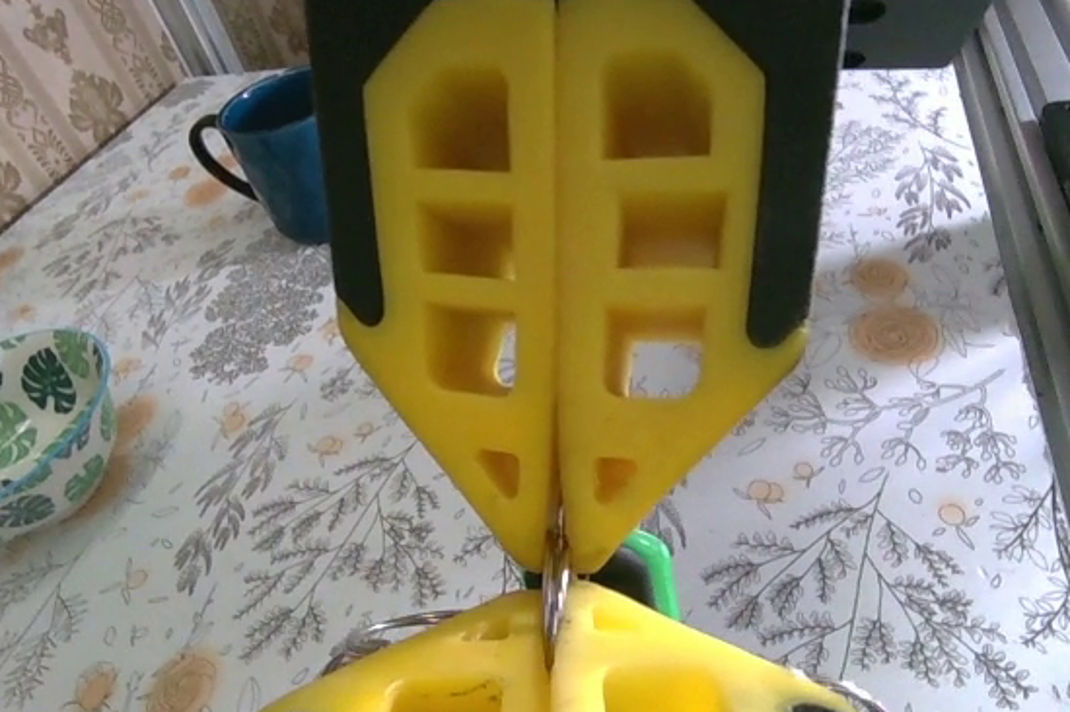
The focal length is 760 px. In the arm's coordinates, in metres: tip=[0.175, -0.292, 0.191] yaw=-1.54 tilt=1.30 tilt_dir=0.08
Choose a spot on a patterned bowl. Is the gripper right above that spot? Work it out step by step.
Patterned bowl: pixel (14, 427)
Where the gripper would land: (552, 626)
Gap right in the picture ~ -0.314 m
Gap up in the picture ~ 0.223 m
Picture right, in the arm's axes = (cos(yaw), sin(yaw)) = (cos(-1.54), sin(-1.54)) = (0.031, -1.000)
Picture up, in the arm's axes = (-sin(yaw), cos(yaw)) = (1.000, 0.031)
Move = gap right * picture right + gap up * picture up = -0.314 * (0.031, -1.000) + 0.223 * (1.000, 0.031) = (0.213, 0.321) m
New position = tip + move = (0.175, -0.292) + (0.213, 0.321) = (0.388, 0.029) m
Length of the move = sqrt(0.213**2 + 0.321**2) = 0.385 m
Lined up (within 0.02 m)? 0.385 >= 0.02, so no
